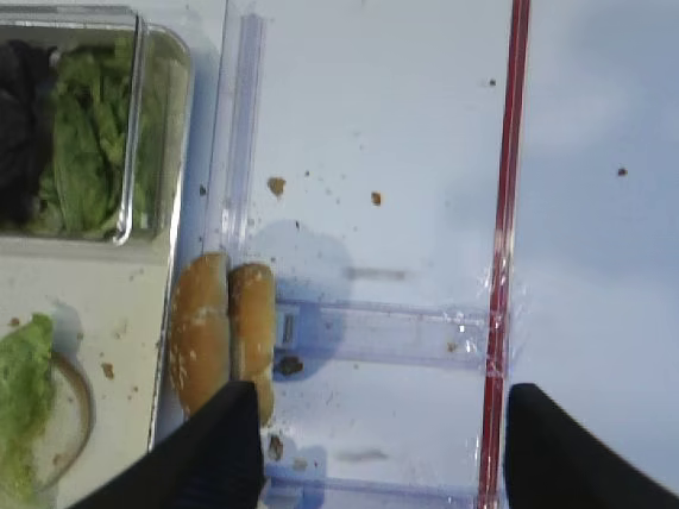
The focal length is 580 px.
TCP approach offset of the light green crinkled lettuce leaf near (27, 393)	7.3 inches
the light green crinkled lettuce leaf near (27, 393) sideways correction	7.9 inches to the left
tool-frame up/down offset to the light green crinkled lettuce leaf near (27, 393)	4.5 inches down
